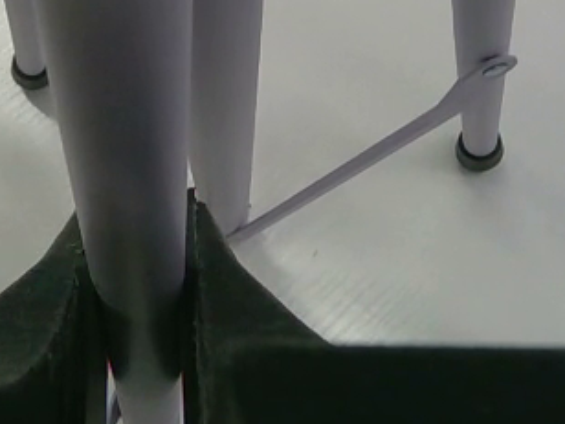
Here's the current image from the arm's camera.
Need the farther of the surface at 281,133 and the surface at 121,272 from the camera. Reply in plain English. That would be the surface at 281,133.
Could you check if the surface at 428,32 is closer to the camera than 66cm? Yes
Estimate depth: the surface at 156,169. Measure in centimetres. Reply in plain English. Maybe 8.3cm.
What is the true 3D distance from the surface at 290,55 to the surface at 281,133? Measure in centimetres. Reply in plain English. Looks like 3.9cm.
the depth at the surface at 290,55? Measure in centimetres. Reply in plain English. Roughly 34.1cm from the viewpoint.
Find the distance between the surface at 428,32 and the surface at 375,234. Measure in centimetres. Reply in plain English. Roughly 10.2cm in a straight line.
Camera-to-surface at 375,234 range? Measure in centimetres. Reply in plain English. Somewhere near 32.6cm.
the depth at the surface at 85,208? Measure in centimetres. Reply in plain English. 8.9cm, roughly.
